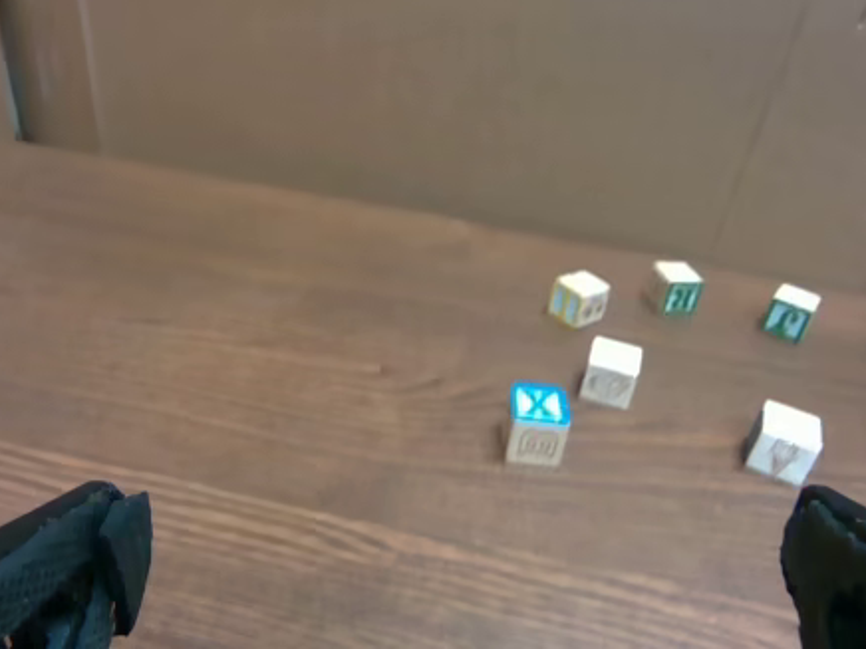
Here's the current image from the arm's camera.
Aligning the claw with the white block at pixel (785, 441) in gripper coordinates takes 0.185 meters to the right and 0.153 meters down.
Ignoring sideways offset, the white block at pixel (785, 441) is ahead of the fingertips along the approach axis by 0.207 meters.
